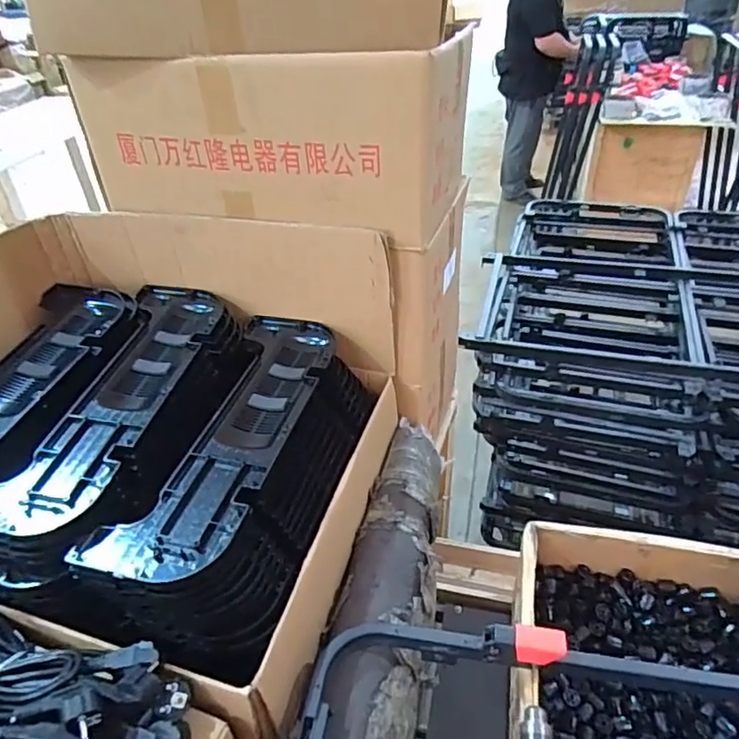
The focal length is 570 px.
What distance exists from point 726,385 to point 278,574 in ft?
3.81

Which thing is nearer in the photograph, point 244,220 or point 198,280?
point 244,220

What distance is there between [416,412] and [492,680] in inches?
17.09

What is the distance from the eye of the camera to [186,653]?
26.20 inches

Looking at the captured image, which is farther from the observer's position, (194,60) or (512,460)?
(512,460)

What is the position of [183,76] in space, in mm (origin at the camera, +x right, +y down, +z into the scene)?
(-246, -389, 758)

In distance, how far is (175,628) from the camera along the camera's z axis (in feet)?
2.21

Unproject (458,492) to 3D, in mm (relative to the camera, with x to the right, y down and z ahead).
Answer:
(308, 424, 1966)

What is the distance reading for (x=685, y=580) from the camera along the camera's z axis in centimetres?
83.0

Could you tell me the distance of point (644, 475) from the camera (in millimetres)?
1450

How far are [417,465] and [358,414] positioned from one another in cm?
12.7

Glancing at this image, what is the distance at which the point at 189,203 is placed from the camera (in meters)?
0.88

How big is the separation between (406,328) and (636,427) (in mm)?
753

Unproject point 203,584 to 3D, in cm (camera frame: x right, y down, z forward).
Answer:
(-18.3, 23.7, 63.0)

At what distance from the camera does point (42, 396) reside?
30.35 inches

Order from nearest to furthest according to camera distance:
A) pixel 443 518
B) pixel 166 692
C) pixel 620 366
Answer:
pixel 166 692, pixel 620 366, pixel 443 518

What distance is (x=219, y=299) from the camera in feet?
3.13

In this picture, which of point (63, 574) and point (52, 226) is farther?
point (52, 226)

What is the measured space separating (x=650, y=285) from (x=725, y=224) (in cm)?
66.1

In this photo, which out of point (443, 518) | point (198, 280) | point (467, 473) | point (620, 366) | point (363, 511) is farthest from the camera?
point (467, 473)

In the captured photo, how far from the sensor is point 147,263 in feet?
3.20

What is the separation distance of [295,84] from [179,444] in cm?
50.7

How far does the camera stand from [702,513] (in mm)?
1431
